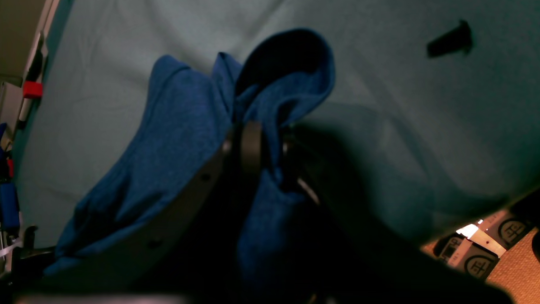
1. What's the distance from my viewpoint to pixel x=523, y=102 in millimetres? Tell me briefly.
Estimated at 103 mm.
2. depth of pixel x=535, y=281
Answer in millimetres. Answer in a sentence.
It's about 604 mm away.
3. Looking at this photo, is the table near x=406, y=103 or pixel x=311, y=10 farther from where the picture was taken? Answer in a sentence.
Pixel x=311, y=10 lies farther out.
4. Range to pixel x=159, y=28 in millimetres? Answer in a sentence.
Pixel x=159, y=28 sits about 259 mm away.
5. How far back from the lens is pixel x=349, y=145 in millimetres? Tell me briefly.
Close to 143 mm.
6. ok so pixel x=408, y=226 and pixel x=328, y=188, which one is further away from the camera in this shot
Answer in a sentence.
I think pixel x=408, y=226.
